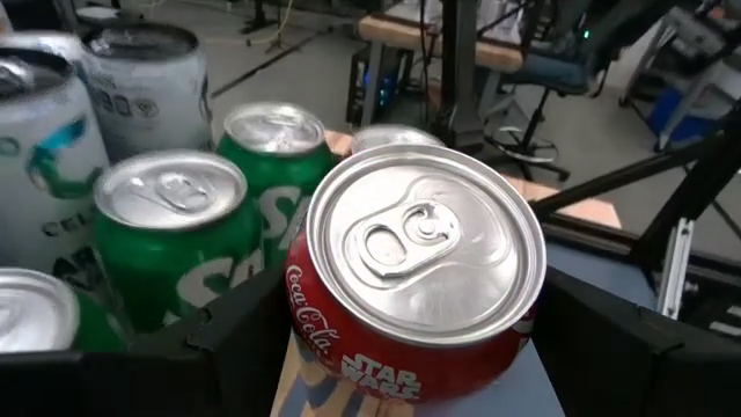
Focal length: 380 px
1. Is the green Sprite can at <52, 319> positioned to the left or right of the gripper in this frame?
A) left
B) right
A) left
2. Vertically, in the gripper's view, how far is the green Sprite can at <52, 319> from the jaws' center line (cm)?
down 0.9 cm
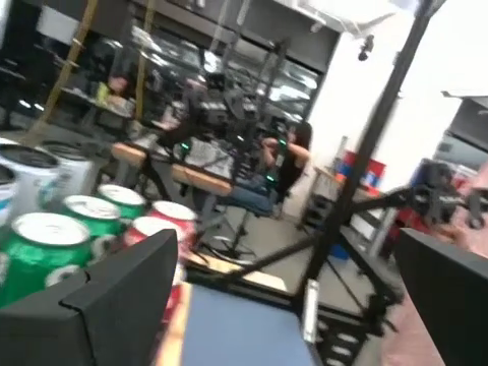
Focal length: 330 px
3. Is the red can at <168, 209> positioned to the left or right of the gripper in this frame?
A) right
B) left
B) left
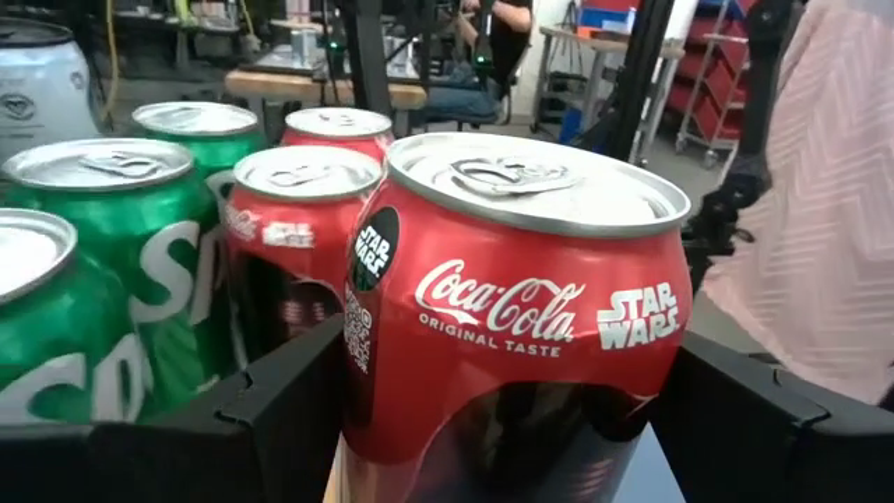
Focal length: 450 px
4. Is the placed red can at <349, 127> positioned to the left or right of the gripper in this frame?
A) right
B) left
B) left
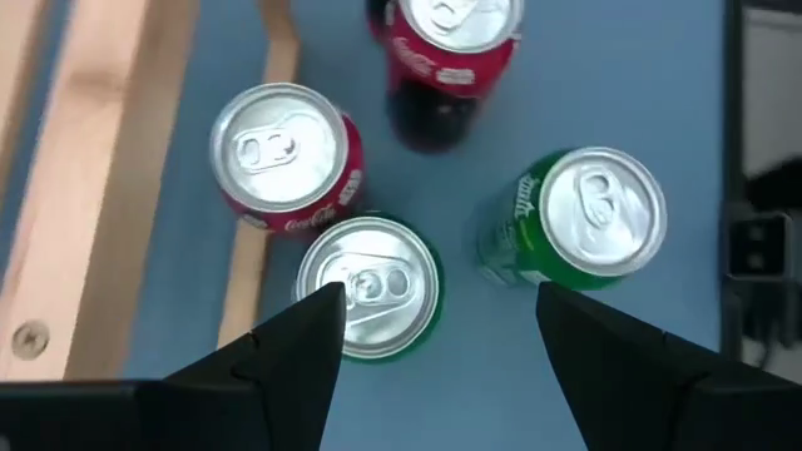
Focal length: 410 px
5. Is the green Sprite can at <369, 254> positioned to the left or right of the gripper in this frame?
A) left
B) right
A) left
